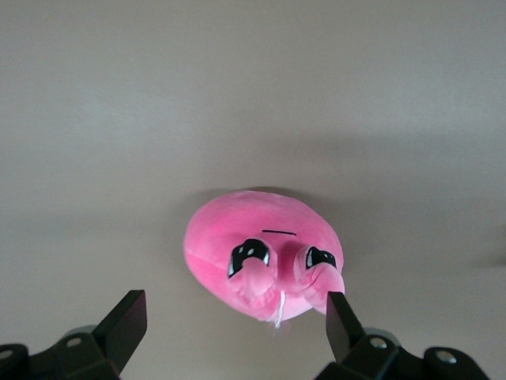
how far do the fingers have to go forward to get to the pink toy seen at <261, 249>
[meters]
0.100 meters
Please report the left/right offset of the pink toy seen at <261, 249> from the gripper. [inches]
right: 0.6 inches
